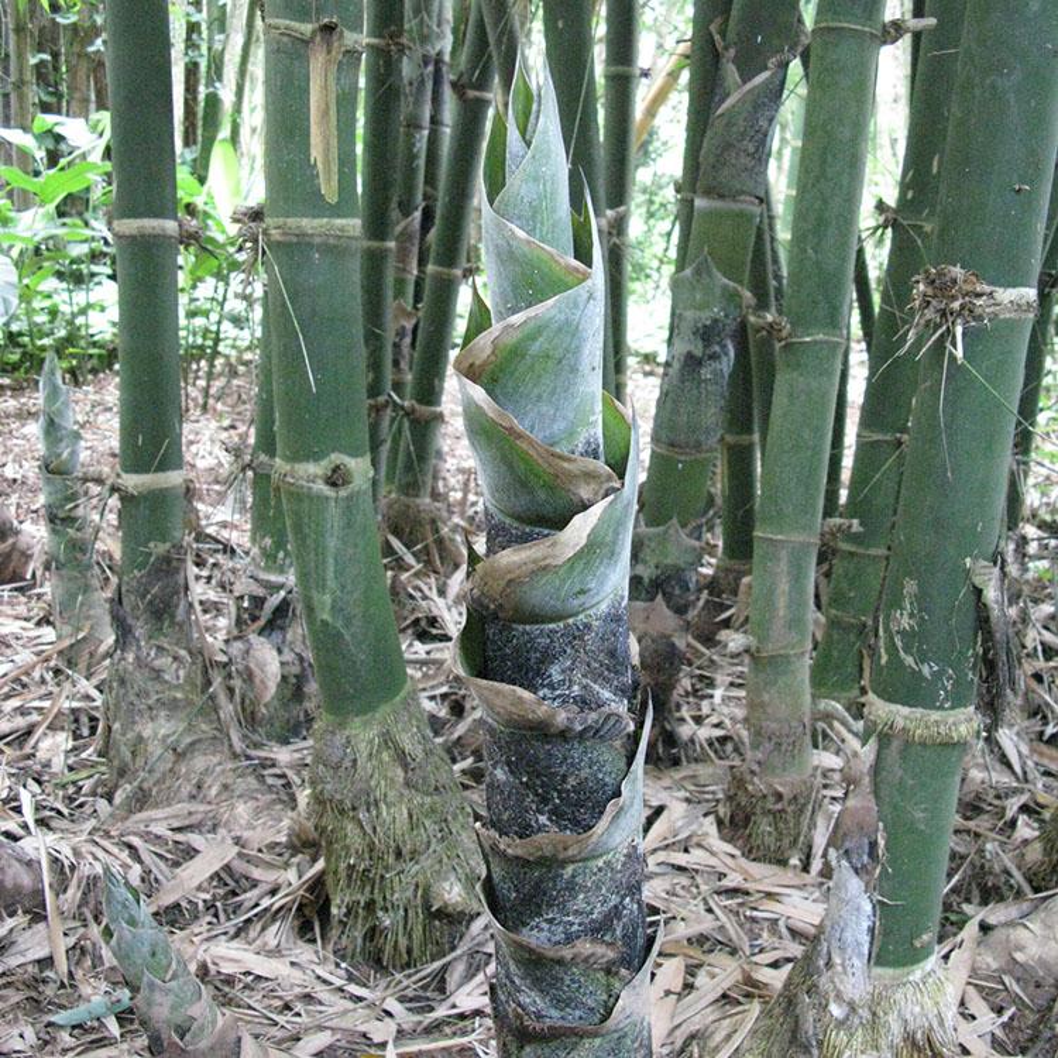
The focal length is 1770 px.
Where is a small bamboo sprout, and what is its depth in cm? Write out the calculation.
Position in the image: (68, 525)
Edge pixels: (48, 356), (85, 658)
Size in pixels = sqrt((85 - 48)^2 + (658 - 356)^2) = 304 px
Real size ≈ 40.7 cm
Distance = focal length * real size / size in pixels = 1770 * 40.7 / 304 = 237.0 cm
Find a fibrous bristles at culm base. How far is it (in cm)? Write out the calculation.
Position in the image: (392, 835)
Edge pixels: (373, 714), (409, 965)
Size in pixels = sqrt((409 - 373)^2 + (965 - 714)^2) = 254 px
Real size ≈ 25.9 cm
Distance = focal length * real size / size in pixels = 1770 * 25.9 / 254 = 180.5 cm
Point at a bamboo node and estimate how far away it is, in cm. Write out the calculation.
Position in the image: (964, 303)
Edge pixels: (911, 306), (1038, 299)
Size in pixels = sqrt((1038 - 911)^2 + (306 - 299)^2) = 127 px
Real size ≈ 10.3 cm
Distance = focal length * real size / size in pixels = 1770 * 10.3 / 127 = 143.6 cm
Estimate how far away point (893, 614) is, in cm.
148.8
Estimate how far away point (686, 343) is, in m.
2.07
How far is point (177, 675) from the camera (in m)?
2.08
